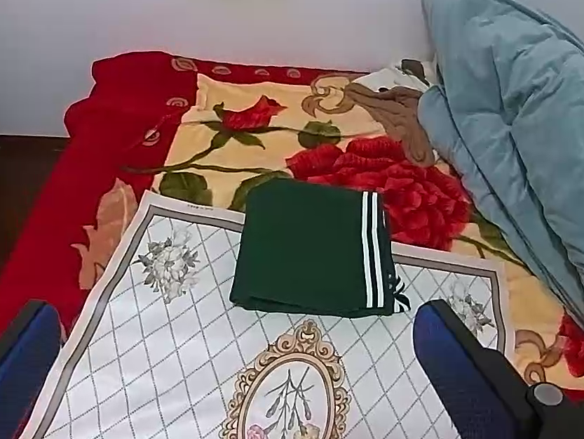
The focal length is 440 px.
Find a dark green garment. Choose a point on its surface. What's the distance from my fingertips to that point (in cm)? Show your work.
Where the fingertips would meet: at (232, 289), depth ≈ 13.1 cm
Dark green garment: at (313, 251), depth ≈ 84.6 cm
Forward = object depth - fingertip depth = 84.6 - 13.1 = 71.5 cm
Right of the fingertips ≈ 15.8 cm
Down from the fingertips ≈ 11.6 cm
Total distance = √(forward² + right² + down²) = √(71.5² + 15.8² + 11.6²) = 74.1 cm
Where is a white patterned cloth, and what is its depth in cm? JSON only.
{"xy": [204, 437], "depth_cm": 60.4}
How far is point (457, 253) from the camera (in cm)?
84.2
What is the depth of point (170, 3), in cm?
134.8
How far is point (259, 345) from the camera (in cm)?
72.2
